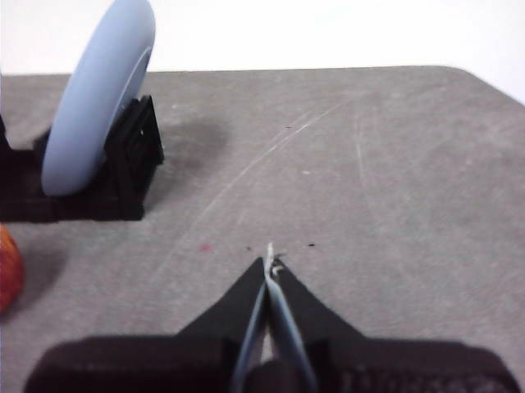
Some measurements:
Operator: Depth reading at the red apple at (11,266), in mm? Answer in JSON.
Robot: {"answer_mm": 251}
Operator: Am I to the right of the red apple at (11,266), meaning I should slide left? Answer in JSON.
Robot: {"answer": true}
